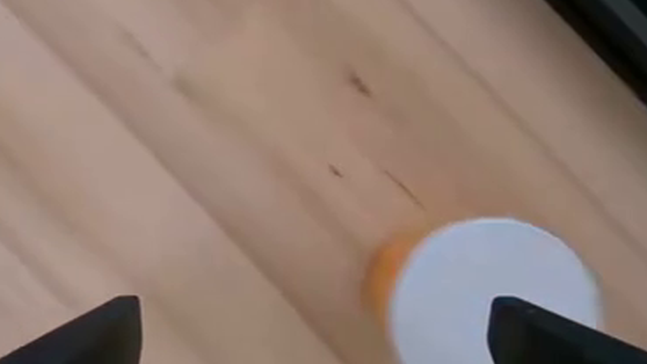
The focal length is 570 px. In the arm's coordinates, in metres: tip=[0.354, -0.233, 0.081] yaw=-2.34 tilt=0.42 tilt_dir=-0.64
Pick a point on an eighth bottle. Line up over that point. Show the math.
Eighth bottle: at (467, 317)
Going straight down, the gripper lands at: (315, 289)
Gap right in the image ≈ 0.032 m
Gap up in the image ≈ -0.001 m
Image right, in the arm's axes = (cos(yaw), sin(yaw)) = (cos(-2.34), sin(-2.34)) = (-0.696, -0.718)
Image up, in the arm's axes = (-sin(yaw), cos(yaw)) = (0.718, -0.696)
Move = gap right × image right + gap up × image up = 0.032 × (-0.696, -0.718) + (-0.001) × (0.718, -0.696) = (-0.023, -0.022) m
Goal = tip + move = (0.354, -0.233) + (-0.023, -0.022) = (0.331, -0.255) m
Length of the move = √((-0.023)² + (-0.022)²) = 0.032 m
Lined up before the move (within 0.02 m)? 0.032 ≥ 0.02, so no
